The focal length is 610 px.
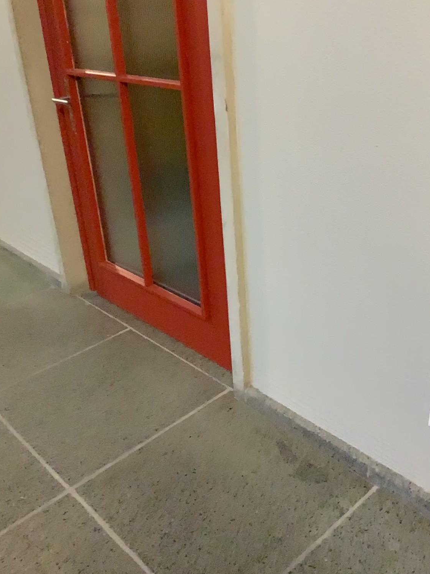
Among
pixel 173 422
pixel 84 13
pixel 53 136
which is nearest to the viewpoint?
pixel 173 422

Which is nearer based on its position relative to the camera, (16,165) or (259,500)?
(259,500)

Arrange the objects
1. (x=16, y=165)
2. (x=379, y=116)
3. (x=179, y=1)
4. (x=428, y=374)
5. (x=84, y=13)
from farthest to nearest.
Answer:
(x=16, y=165) → (x=84, y=13) → (x=179, y=1) → (x=428, y=374) → (x=379, y=116)

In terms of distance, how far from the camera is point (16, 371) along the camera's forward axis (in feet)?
8.39

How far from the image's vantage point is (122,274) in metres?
2.86

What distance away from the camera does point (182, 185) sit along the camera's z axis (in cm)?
351

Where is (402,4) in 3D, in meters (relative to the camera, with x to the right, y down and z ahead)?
(0.40, -0.61, 1.27)

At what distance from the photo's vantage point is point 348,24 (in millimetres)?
1391

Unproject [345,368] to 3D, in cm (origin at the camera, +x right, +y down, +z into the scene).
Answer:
(39, 24, 182)

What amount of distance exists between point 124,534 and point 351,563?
2.08ft

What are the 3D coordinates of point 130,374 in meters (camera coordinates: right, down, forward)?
(-0.34, 0.35, 2.49)

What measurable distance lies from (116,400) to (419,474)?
1.13 meters

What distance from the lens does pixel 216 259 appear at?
2220 millimetres

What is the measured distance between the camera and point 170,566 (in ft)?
5.50

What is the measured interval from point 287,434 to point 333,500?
303mm

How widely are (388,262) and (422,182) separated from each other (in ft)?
0.80

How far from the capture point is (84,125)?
2.78m

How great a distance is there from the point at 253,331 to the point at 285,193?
548mm

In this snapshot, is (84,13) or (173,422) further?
(84,13)

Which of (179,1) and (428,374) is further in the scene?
(179,1)

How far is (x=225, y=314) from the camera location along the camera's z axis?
2266 millimetres

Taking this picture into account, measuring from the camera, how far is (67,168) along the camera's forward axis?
283cm

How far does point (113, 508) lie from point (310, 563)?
1.99 ft
